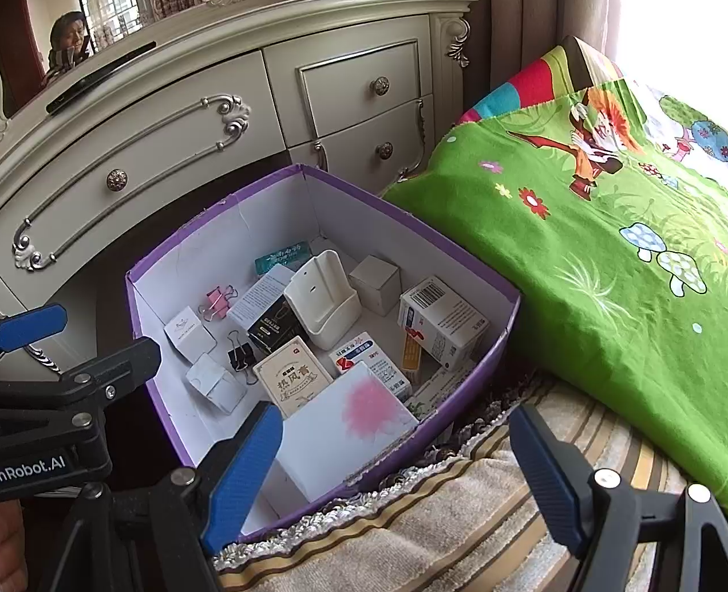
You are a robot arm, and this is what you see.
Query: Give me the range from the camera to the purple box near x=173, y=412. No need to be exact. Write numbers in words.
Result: twenty-three centimetres
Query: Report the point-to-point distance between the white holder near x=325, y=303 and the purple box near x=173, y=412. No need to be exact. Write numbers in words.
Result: seventeen centimetres
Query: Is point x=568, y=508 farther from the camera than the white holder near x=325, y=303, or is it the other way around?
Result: the white holder near x=325, y=303
